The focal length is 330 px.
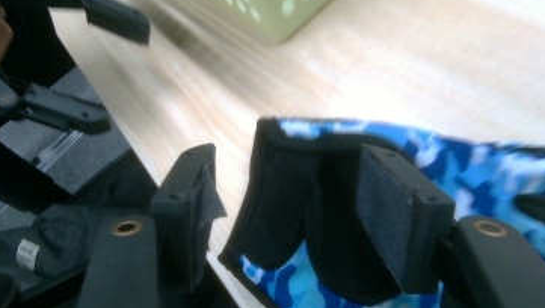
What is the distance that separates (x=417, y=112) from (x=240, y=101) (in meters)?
0.097

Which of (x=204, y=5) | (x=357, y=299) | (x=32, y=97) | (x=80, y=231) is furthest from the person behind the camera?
(x=80, y=231)

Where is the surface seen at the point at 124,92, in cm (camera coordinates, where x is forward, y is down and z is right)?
(23.9, -4.6, -11.1)

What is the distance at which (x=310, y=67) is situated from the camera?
0.192 metres

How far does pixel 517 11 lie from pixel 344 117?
98 millimetres

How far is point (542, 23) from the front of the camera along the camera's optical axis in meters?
0.158

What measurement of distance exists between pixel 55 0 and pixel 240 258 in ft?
0.602

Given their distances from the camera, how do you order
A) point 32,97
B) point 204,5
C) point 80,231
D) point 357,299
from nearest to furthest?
1. point 357,299
2. point 32,97
3. point 204,5
4. point 80,231

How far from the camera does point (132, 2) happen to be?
0.293 m

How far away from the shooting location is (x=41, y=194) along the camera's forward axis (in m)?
0.445

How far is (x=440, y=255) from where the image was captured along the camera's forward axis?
0.069 metres

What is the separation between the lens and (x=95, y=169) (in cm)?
110.2

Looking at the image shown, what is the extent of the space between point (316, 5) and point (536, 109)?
125 mm

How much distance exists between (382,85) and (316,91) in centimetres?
3.5

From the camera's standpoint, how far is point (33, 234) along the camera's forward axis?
29.4 centimetres

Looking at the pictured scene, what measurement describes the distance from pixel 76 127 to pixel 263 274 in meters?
0.131

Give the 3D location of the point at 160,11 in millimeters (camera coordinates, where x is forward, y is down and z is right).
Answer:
(270, -121, -95)

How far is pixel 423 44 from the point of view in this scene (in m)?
0.175

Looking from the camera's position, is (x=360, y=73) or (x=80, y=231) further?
(x=80, y=231)

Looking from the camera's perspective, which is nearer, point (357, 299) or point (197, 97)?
point (357, 299)

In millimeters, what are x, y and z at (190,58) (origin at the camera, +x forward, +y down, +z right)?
(231, -69, -59)

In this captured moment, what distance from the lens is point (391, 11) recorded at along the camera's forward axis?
19.1 centimetres

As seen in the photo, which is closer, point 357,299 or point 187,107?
point 357,299
